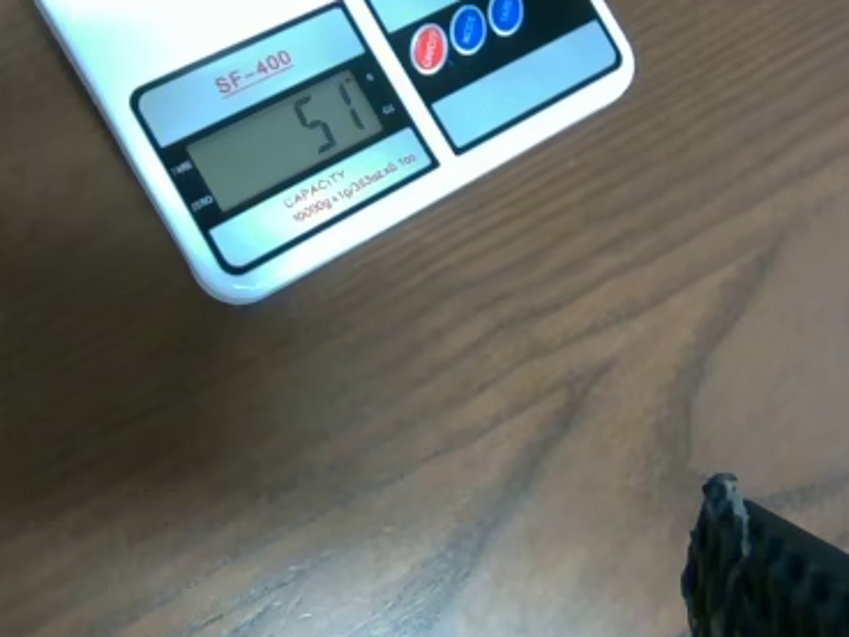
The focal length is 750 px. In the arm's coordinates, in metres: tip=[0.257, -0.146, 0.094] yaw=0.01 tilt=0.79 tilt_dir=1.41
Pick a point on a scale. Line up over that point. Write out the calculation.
Scale: pixel (337, 31)
Where the gripper would land: (265, 529)
Offset right in the image: about 0.013 m
Offset up in the image: about 0.132 m
Image right, in the arm's axes = (cos(yaw), sin(yaw)) = (cos(0.01), sin(0.01)) = (1.000, 0.010)
Image up, in the arm's axes = (-sin(yaw), cos(yaw)) = (-0.010, 1.000)
Move = offset right * image right + offset up * image up = 0.013 * (1.000, 0.010) + 0.132 * (-0.010, 1.000) = (0.012, 0.132) m
Goal = tip + move = (0.257, -0.146) + (0.012, 0.132) = (0.269, -0.014) m
Length of the move = sqrt(0.012^2 + 0.132^2) = 0.133 m
Lined up to begin with (within 0.02 m)? 0.133 >= 0.02, so no
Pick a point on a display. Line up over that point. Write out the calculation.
Display: pixel (321, 121)
Where the gripper would land: (265, 529)
Offset right in the image: about 0.010 m
Offset up in the image: about 0.105 m
Image right, in the arm's axes = (cos(yaw), sin(yaw)) = (cos(0.01), sin(0.01)) = (1.000, 0.010)
Image up, in the arm's axes = (-sin(yaw), cos(yaw)) = (-0.010, 1.000)
Move = offset right * image right + offset up * image up = 0.010 * (1.000, 0.010) + 0.105 * (-0.010, 1.000) = (0.009, 0.105) m
Goal = tip + move = (0.257, -0.146) + (0.009, 0.105) = (0.266, -0.041) m
Length of the move = sqrt(0.009^2 + 0.105^2) = 0.105 m
Lined up to begin with (within 0.02 m)? 0.105 >= 0.02, so no
